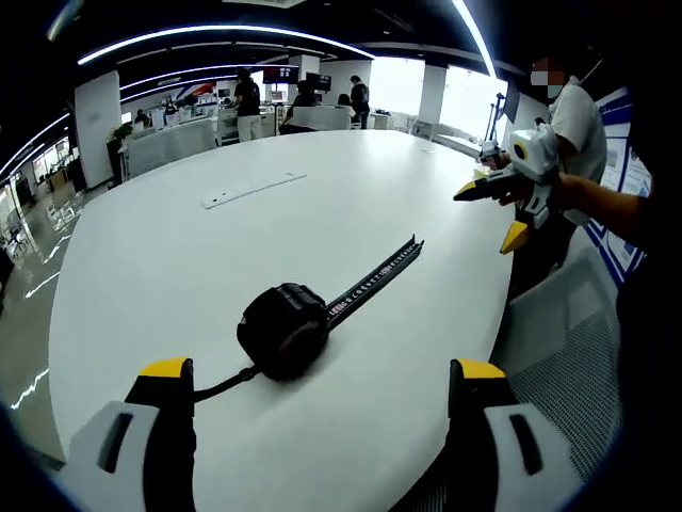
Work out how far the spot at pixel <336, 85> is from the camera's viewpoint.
18.1 ft.

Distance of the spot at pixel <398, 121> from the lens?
17.5 ft.

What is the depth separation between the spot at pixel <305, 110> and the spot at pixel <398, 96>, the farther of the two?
10.8 ft.

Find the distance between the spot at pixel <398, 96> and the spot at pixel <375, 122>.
4.2 ft.

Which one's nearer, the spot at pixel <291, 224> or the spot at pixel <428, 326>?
The spot at pixel <428, 326>.

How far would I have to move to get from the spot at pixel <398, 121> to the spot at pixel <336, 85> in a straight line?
7.6 ft.

